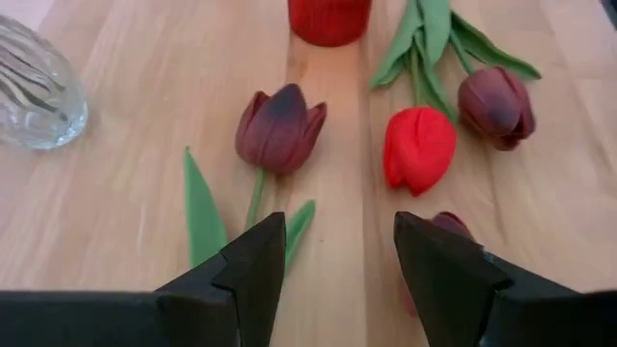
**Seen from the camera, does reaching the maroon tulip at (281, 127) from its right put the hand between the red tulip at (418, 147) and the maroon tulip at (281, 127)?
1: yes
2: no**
1

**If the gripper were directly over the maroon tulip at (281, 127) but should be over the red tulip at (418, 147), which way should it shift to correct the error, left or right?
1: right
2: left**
1

